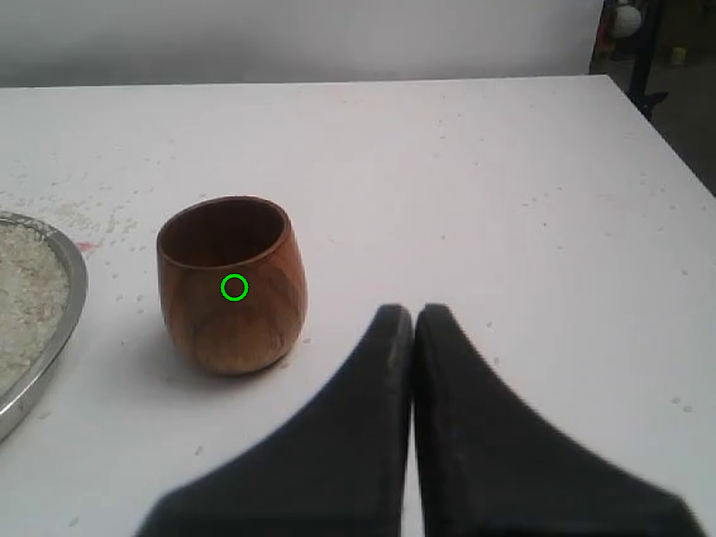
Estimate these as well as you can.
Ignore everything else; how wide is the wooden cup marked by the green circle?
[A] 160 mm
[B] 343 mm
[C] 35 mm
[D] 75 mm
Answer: [D] 75 mm
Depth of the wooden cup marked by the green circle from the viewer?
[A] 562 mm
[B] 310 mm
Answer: [B] 310 mm
